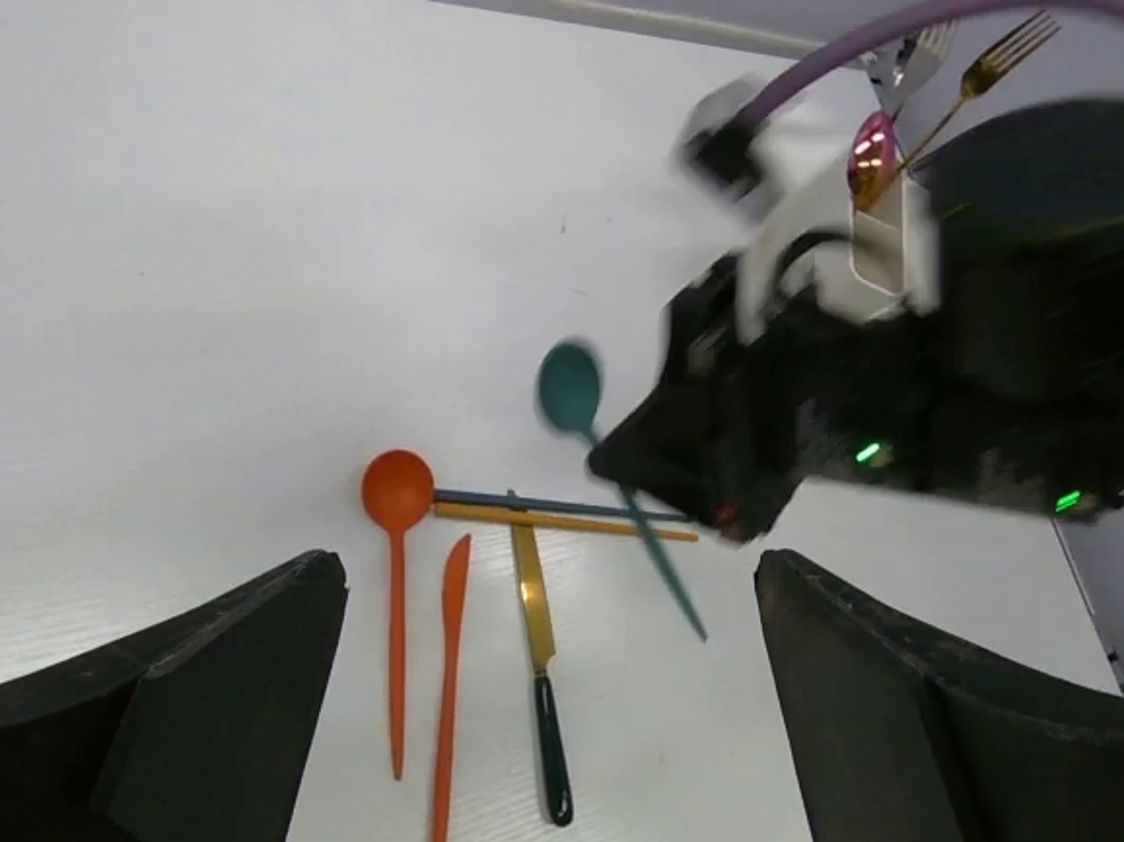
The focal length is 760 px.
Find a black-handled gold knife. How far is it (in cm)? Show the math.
Position in the image: (531, 592)
Endpoints: (525, 528), (563, 825)
Span in pixels = sqrt((563 - 525)**2 + (825 - 528)**2) = 299 px
Actual span ~ 17.2 cm
Distance = focal length * actual span / span in pixels = 760 * 17.2 / 299 = 43.7 cm
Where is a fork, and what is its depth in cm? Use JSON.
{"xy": [1004, 57], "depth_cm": 49.4}
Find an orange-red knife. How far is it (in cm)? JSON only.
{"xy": [459, 559], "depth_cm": 44.7}
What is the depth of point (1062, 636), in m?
0.70
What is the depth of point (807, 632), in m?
0.12
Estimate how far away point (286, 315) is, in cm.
44.2
